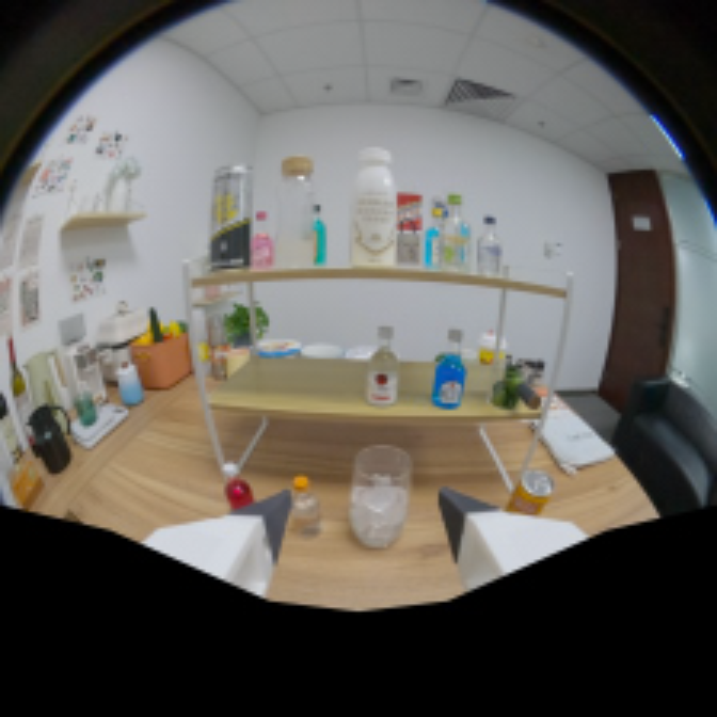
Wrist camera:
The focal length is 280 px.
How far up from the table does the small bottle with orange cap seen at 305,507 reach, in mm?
As it sits, the small bottle with orange cap seen at 305,507 is 97 mm tall.

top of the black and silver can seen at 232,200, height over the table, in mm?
Measured up from the table, the highest point of the black and silver can seen at 232,200 is at 459 mm.

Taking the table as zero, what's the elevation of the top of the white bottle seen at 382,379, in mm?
Measured up from the table, the highest point of the white bottle seen at 382,379 is at 250 mm.

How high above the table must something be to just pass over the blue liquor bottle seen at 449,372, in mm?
Measured up from the table, the highest point of the blue liquor bottle seen at 449,372 is at 254 mm.

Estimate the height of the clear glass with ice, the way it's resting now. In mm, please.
The clear glass with ice rises 134 mm from the table.

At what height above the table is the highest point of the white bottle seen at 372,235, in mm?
Measured up from the table, the highest point of the white bottle seen at 372,235 is at 461 mm.

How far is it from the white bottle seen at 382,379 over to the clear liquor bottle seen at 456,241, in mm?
The straight-line distance between the white bottle seen at 382,379 and the clear liquor bottle seen at 456,241 is 182 mm.

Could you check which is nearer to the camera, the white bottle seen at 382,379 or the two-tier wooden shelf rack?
In the depth comparison of the white bottle seen at 382,379 and the two-tier wooden shelf rack, the closer one is the white bottle.

